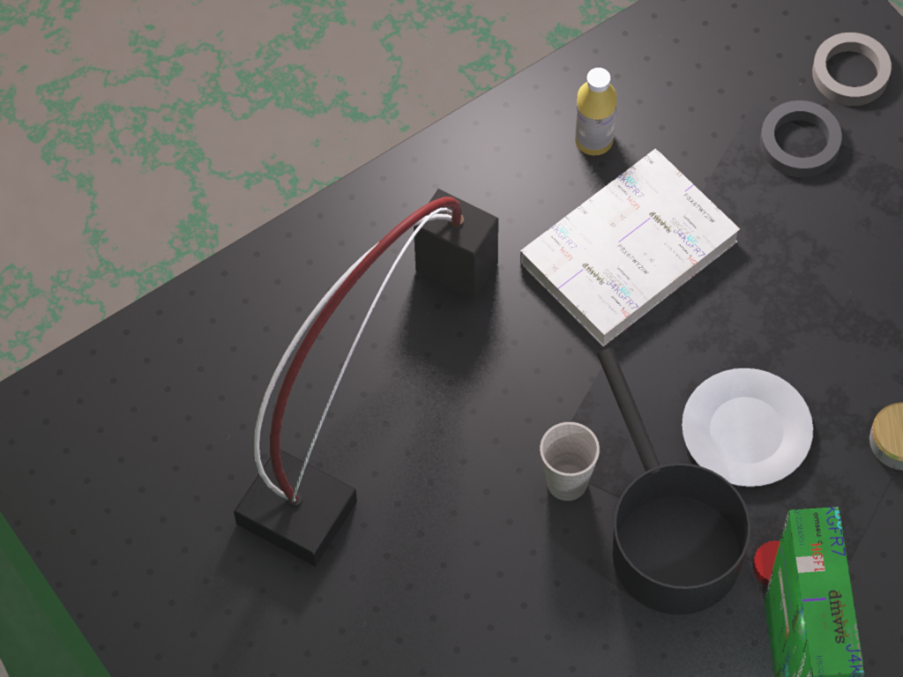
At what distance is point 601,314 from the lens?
3373mm

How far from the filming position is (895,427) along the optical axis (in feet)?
10.803

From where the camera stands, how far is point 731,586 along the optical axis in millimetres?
3218

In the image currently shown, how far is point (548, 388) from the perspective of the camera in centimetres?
336.4

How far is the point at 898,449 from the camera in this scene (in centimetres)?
327.8

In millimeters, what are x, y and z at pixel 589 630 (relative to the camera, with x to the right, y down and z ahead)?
(174, 369, 3207)

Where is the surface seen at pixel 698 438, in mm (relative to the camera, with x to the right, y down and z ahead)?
(322, 130, 3314)

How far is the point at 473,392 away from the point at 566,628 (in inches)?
13.81

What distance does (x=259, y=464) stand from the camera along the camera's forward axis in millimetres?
3214

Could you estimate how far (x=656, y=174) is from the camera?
3471mm

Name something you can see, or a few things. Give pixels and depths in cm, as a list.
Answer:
- bottle (595, 114): 343.3 cm
- pot (674, 523): 326.8 cm

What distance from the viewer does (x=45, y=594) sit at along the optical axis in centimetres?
268.3

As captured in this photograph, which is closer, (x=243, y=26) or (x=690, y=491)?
(x=690, y=491)

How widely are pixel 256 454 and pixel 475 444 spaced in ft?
0.989

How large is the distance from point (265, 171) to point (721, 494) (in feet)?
5.264

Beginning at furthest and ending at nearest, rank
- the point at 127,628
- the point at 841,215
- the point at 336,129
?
the point at 336,129 > the point at 841,215 > the point at 127,628

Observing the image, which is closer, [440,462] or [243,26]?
[440,462]

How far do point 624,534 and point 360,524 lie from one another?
340 millimetres
